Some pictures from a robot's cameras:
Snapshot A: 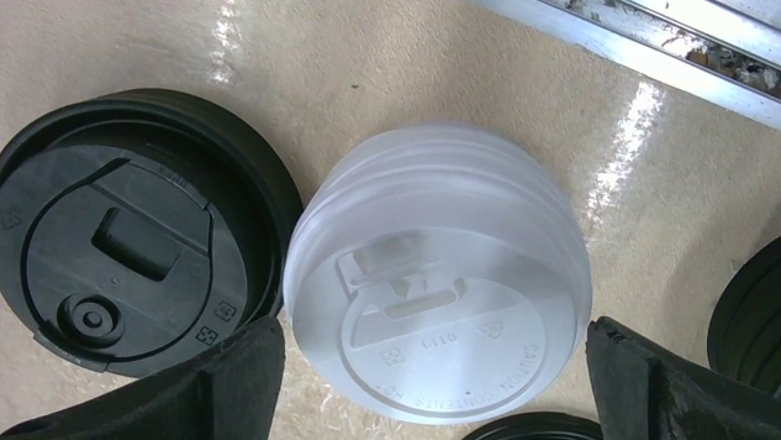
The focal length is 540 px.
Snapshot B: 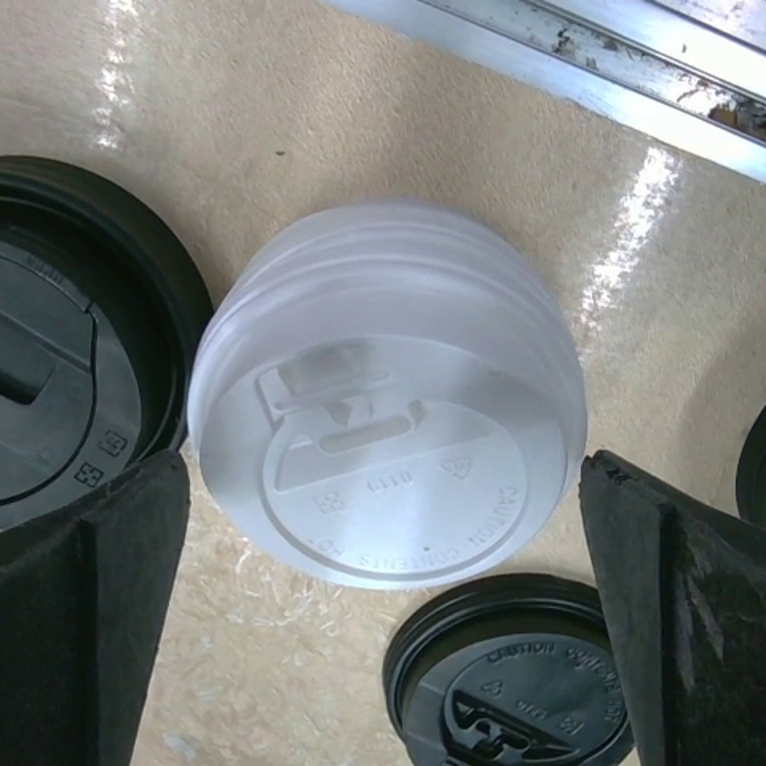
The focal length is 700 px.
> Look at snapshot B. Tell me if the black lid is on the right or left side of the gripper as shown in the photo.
left
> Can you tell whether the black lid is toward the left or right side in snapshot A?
left
